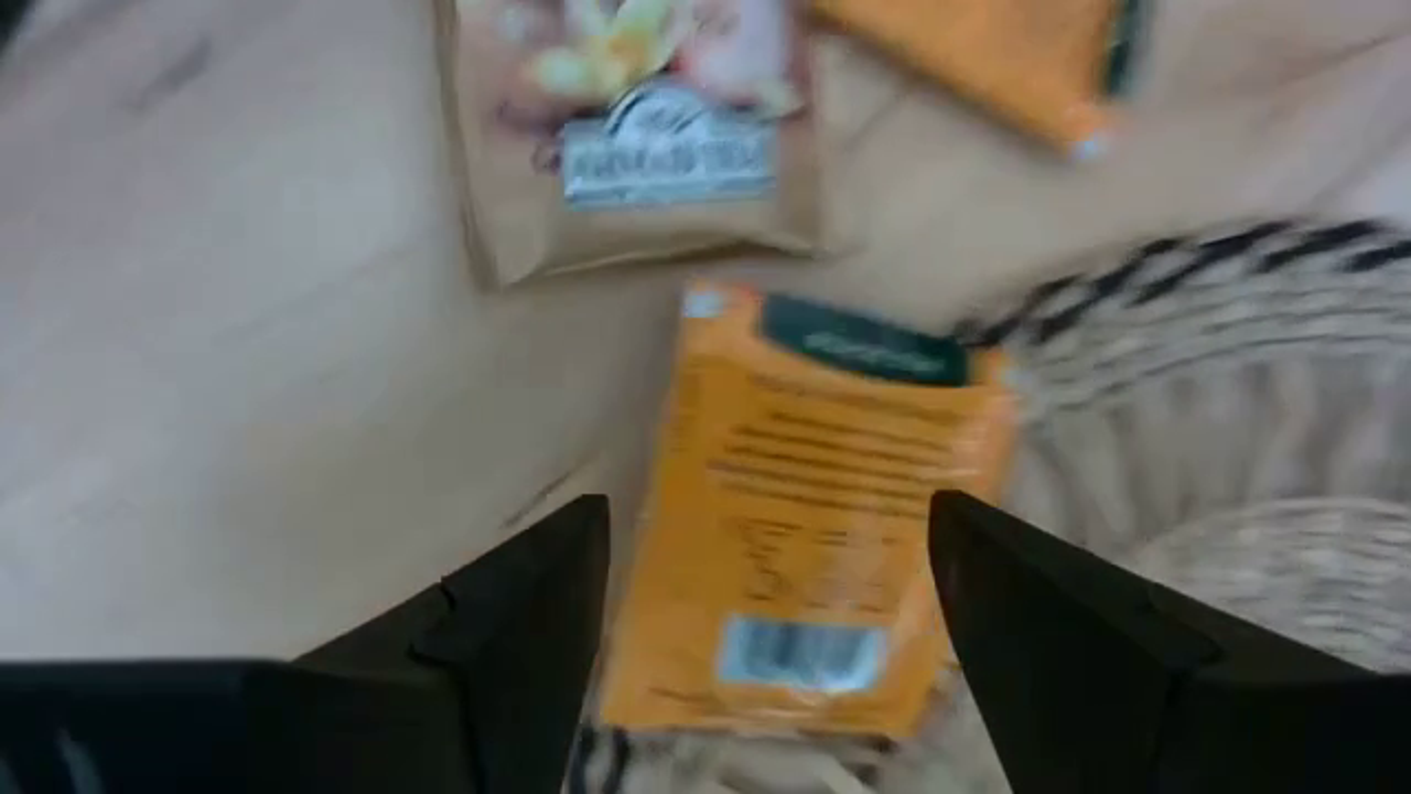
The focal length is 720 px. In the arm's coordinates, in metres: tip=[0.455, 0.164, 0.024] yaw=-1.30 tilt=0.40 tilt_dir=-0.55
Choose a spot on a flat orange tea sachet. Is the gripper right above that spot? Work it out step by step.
Flat orange tea sachet: at (814, 519)
Going straight down, the gripper lands at: (758, 517)
Error right in the image ≈ 0.010 m
Error up in the image ≈ -0.002 m
Image right, in the arm's axes = (cos(yaw), sin(yaw)) = (cos(-1.30), sin(-1.30)) = (0.267, -0.964)
Image up, in the arm's axes = (-sin(yaw), cos(yaw)) = (0.964, 0.267)
Move = error right · image right + error up · image up = 0.010 · (0.267, -0.964) + (-0.002) · (0.964, 0.267) = (0.001, -0.010) m
Goal = tip + move = (0.455, 0.164) + (0.001, -0.010) = (0.456, 0.154) m
Distance to move = √(0.001² + (-0.010)²) = 0.010 m
Lined up (within 0.02 m)? 0.010 < 0.02, so yes
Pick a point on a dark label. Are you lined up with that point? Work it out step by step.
Dark label: at (629, 120)
Going straight down, the gripper lands at: (758, 517)
Error right in the image ≈ -0.019 m
Error up in the image ≈ 0.062 m
Image right, in the arm's axes = (cos(yaw), sin(yaw)) = (cos(-1.30), sin(-1.30)) = (0.267, -0.964)
Image up, in the arm's axes = (-sin(yaw), cos(yaw)) = (0.964, 0.267)
Move = error right · image right + error up · image up = -0.019 · (0.267, -0.964) + 0.062 · (0.964, 0.267) = (0.055, 0.035) m
Goal = tip + move = (0.455, 0.164) + (0.055, 0.035) = (0.510, 0.199) m
Distance to move = √(0.055² + 0.035²) = 0.065 m
Lined up (within 0.02 m)? 0.065 ≥ 0.02, so no
